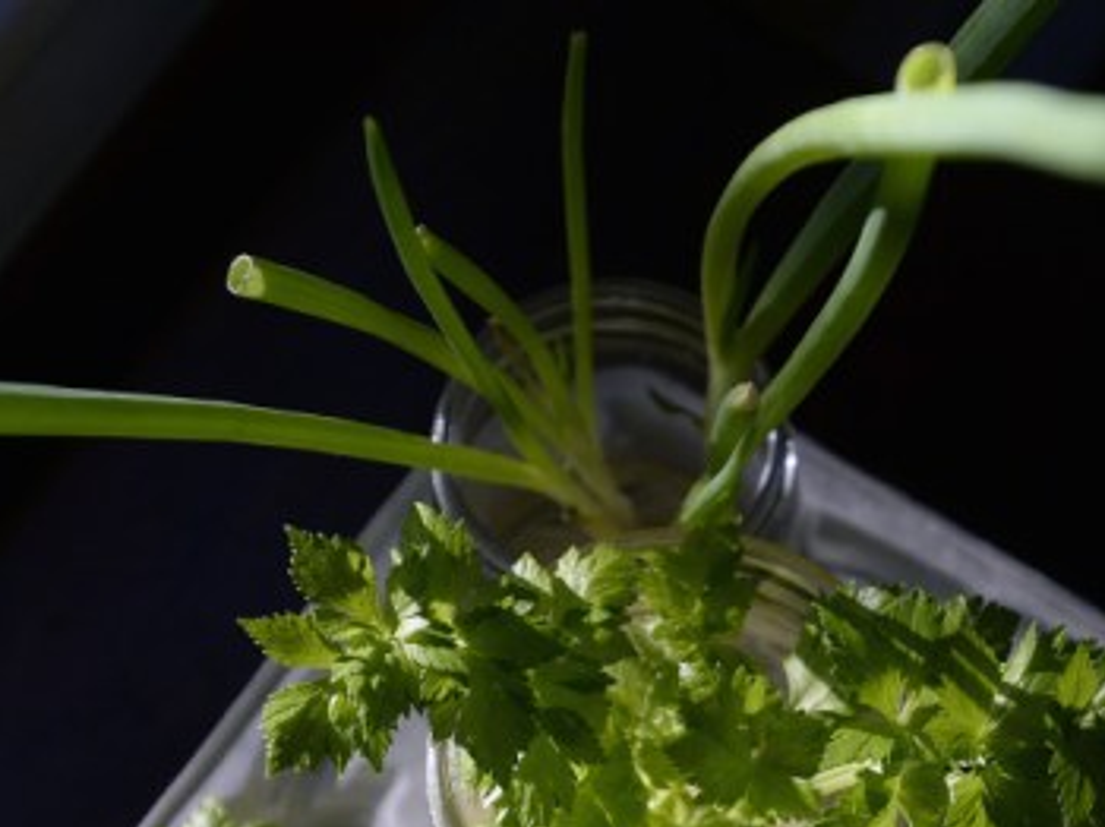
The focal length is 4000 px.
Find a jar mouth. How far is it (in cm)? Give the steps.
Location: (629, 427)
Edge pixels: (430, 475), (787, 430)
Apparent size = √((787 - 430)² + (475 - 430)²) = 360 px
Physical size ≈ 8.0 cm
Distance = focal length · physical size / apparent size = 4000 · 8.0 / 360 = 88.9 cm
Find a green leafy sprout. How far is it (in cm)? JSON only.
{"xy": [756, 743], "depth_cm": 71.8}
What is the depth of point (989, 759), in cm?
70.6
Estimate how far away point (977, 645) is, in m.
0.711
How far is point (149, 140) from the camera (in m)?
1.086
